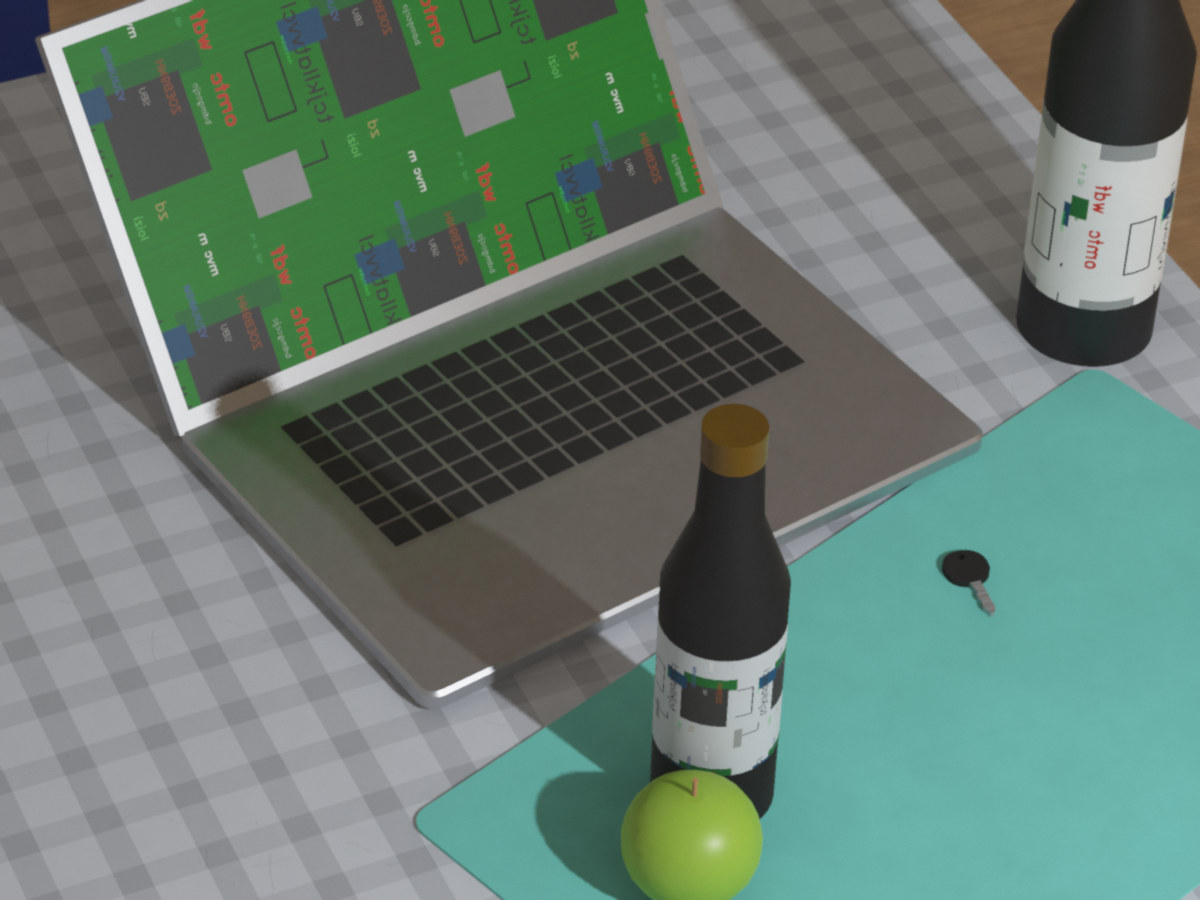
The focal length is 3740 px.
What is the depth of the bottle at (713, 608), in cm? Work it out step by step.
Real size ≈ 5.9 cm
Endpoints: (659, 605), (788, 614)
Size in the image = sqrt((788 - 659)^2 + (614 - 605)^2) = 129 px
Depth = focal length * real size / size in the image = 3740 * 5.9 / 129 = 171.1 cm
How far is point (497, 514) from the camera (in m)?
1.923
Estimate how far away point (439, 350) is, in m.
2.020
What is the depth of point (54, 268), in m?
2.087
